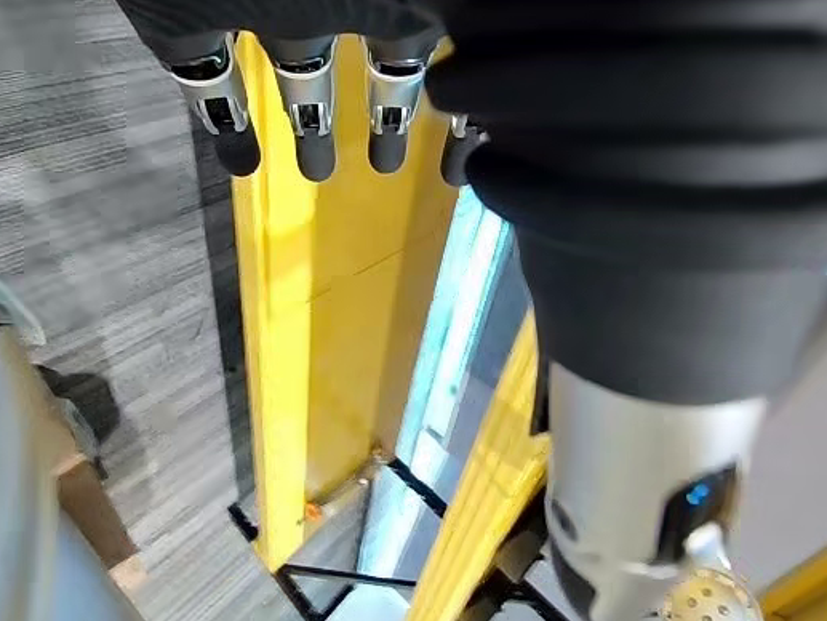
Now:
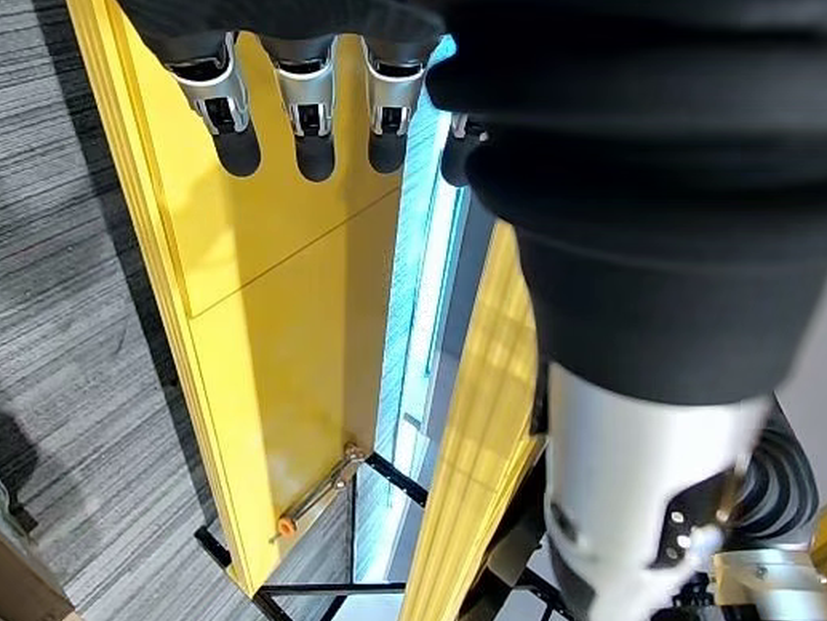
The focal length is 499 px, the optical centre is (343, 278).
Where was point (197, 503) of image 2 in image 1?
[233, 480]
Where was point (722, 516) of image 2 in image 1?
on the gripper
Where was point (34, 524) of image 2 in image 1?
[106, 476]
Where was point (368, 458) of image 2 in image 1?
[391, 462]
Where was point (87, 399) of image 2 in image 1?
[164, 374]
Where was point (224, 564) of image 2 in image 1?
[251, 538]
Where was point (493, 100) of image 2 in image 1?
on the gripper
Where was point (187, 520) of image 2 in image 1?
[222, 495]
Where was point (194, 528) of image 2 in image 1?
[227, 503]
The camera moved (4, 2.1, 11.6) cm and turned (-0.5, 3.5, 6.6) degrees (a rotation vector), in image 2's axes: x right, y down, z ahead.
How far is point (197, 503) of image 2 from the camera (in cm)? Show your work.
In image 1: (233, 480)
Lens distortion: small
With the camera's turn undone = (233, 480) rotated by (0.5, -3.5, -6.6) degrees = (225, 491)
Disparity in x = 225 − 197 = 28 px
Pixels from centre = 225 − 343 = -118 px
Depth = (focal length × move right − pixels from centre × move ahead) / disparity = (499 × 4 − (-118) × 11.6) / 28 = (1996 − (-1368.8)) / 28 = 3364.8 / 28 = 120.2 cm
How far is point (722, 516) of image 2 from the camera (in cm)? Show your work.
In image 1: it moves with the camera, so can't triangulate
Depth ≈ 8.5 cm
